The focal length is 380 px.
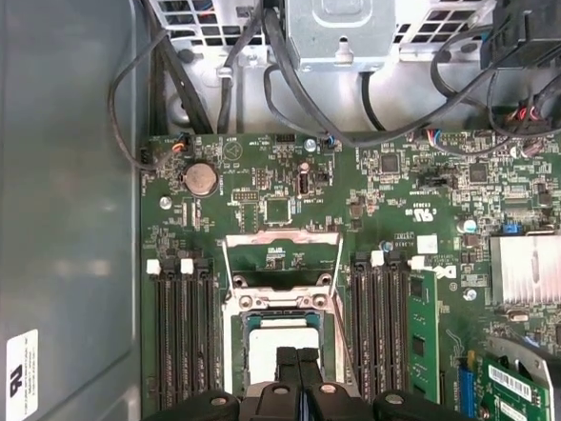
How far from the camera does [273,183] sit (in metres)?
0.246

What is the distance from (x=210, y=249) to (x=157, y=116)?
0.327 feet

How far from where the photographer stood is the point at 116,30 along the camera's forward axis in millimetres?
218

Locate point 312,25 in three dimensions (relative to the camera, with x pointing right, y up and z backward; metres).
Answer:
(0.014, 0.082, -0.168)

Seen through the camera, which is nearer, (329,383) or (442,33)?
(329,383)

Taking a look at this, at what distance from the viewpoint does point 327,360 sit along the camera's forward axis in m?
0.237

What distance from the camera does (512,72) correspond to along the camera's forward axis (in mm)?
260

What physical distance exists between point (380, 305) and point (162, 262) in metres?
0.139

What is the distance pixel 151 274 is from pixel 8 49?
138 millimetres

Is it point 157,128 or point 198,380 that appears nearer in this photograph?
point 198,380

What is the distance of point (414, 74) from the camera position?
267 mm

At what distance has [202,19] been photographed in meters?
0.225

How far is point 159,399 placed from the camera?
0.233 m

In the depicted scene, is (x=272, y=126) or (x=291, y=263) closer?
(x=291, y=263)

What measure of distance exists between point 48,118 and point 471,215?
0.792 ft

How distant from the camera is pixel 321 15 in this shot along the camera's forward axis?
0.168m

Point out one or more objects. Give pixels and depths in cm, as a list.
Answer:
- cpu cover (280, 235): 24.2 cm
- silver heatsink (534, 268): 23.5 cm

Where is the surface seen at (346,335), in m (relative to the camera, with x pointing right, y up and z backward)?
(0.041, -0.079, -0.237)
